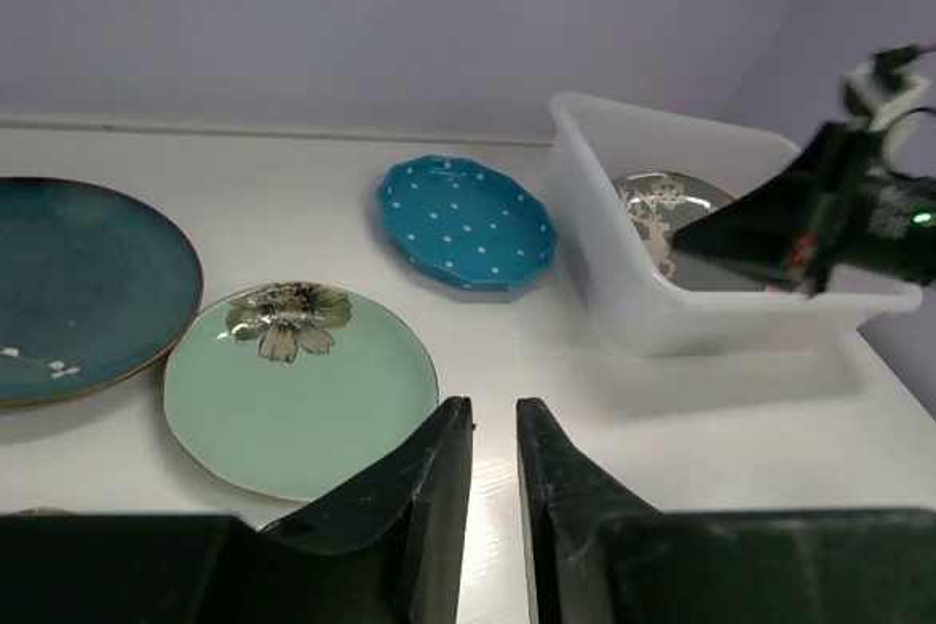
Given the gripper's current pointing direction, how far ahead of the fingertips is the dark teal plate near (101, 278), in centimetres?
Answer: Approx. 24.9 cm.
Left or right: which way must the jaws travel to line up with the dark teal plate near (101, 278)?
Answer: Left.
